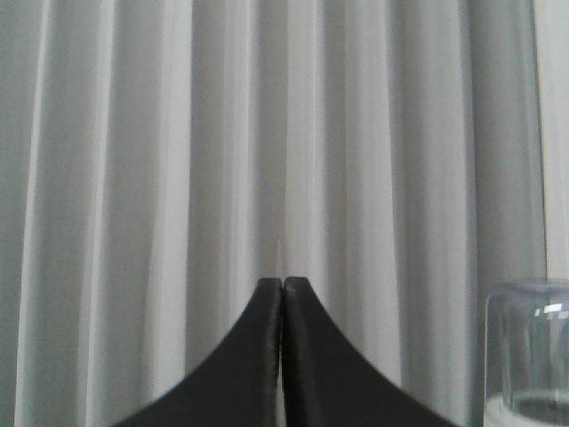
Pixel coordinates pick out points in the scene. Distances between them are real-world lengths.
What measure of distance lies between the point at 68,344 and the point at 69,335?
0.02 meters

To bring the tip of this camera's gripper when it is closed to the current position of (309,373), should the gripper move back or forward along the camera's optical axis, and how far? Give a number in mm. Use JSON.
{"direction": "back", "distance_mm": 46}

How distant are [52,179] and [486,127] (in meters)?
0.83

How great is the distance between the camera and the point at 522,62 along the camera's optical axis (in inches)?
33.54

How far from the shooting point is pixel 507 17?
2.822 ft

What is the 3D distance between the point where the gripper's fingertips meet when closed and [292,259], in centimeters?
71.4

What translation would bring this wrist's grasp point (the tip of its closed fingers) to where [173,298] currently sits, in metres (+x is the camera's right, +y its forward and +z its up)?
(-0.199, 0.683, -0.148)

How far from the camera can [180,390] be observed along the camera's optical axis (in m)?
0.07

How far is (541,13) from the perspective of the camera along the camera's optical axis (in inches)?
34.28

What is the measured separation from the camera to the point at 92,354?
2.623 feet

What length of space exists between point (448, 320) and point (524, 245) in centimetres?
20.6

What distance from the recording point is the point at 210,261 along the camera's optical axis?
82.9cm

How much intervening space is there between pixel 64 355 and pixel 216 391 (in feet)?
3.00

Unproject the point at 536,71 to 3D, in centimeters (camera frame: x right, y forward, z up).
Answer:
(48.6, 85.7, 24.9)

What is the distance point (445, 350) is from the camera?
81.3cm

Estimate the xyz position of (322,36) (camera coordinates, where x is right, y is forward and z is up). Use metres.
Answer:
(0.072, 0.836, 0.311)

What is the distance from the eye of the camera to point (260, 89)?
84.1cm

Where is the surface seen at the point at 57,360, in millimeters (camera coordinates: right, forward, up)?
(-428, 844, -303)

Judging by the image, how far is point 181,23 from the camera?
2.802 ft

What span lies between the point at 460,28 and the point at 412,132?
0.699 feet

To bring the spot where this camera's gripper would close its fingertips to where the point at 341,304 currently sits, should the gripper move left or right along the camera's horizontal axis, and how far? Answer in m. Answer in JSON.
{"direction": "right", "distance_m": 0.109}

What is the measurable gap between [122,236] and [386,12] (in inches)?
25.67

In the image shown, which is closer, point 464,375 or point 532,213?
point 464,375
